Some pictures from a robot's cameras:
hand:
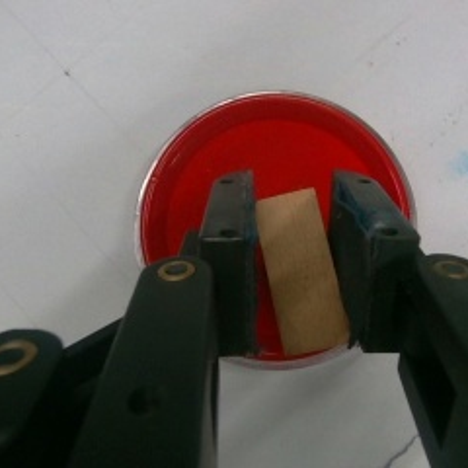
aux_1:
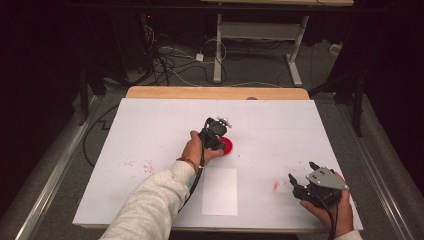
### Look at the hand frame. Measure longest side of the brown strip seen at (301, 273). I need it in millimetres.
38mm

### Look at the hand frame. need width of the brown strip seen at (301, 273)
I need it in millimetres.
16mm

